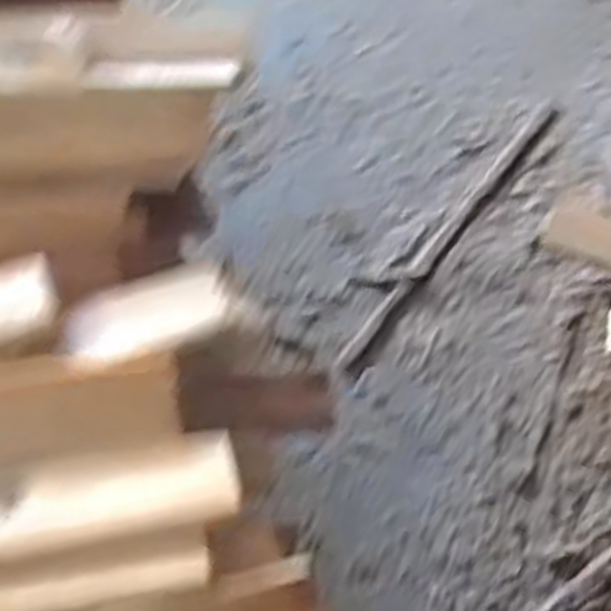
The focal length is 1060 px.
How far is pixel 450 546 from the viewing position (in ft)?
3.77

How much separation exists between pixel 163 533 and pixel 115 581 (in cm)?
4.1

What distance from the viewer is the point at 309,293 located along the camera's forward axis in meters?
1.29

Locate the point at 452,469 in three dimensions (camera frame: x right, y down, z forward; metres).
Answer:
(0.166, 0.187, 1.195)

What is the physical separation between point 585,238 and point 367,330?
0.29 meters

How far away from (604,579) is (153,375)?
25.92 inches

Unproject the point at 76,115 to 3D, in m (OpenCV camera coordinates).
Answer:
(-0.166, -0.137, 0.779)

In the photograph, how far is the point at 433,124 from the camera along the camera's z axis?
141.9 centimetres

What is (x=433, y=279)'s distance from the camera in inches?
51.42

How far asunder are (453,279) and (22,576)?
2.600 ft

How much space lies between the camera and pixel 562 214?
4.305 feet

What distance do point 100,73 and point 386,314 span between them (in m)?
0.57

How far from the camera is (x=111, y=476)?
0.67 meters

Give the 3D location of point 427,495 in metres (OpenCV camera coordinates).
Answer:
(0.136, 0.213, 1.177)

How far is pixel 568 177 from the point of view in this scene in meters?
1.39

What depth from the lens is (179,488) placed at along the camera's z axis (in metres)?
0.67

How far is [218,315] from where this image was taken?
0.73m

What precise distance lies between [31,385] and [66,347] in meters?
0.04
